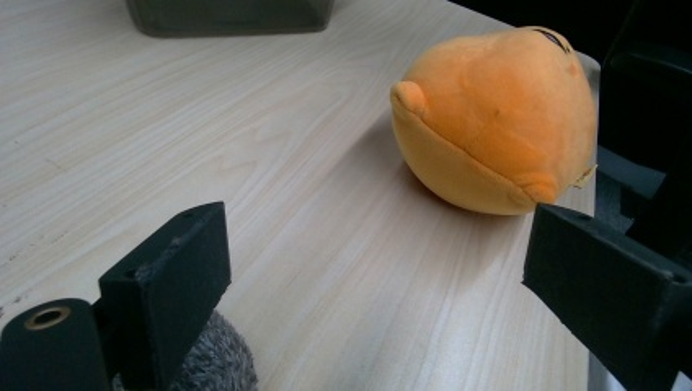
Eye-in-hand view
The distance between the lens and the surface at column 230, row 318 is 0.176 meters.
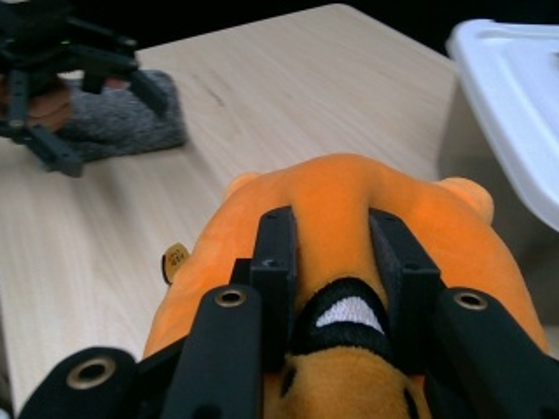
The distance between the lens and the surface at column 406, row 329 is 0.075 meters.
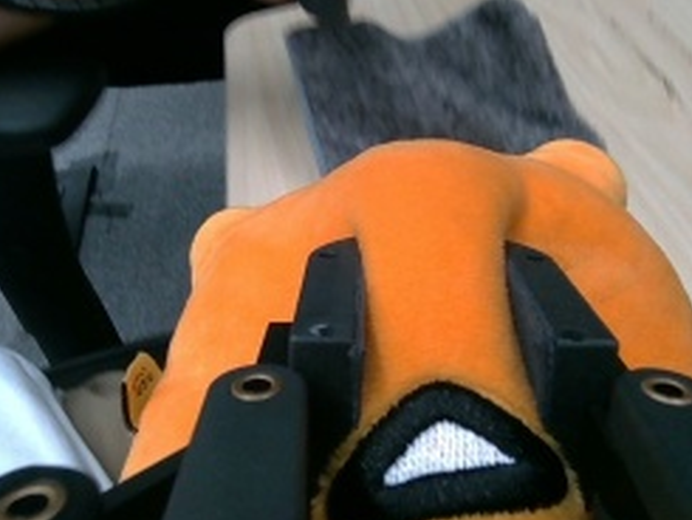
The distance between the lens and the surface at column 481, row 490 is 0.072 meters.
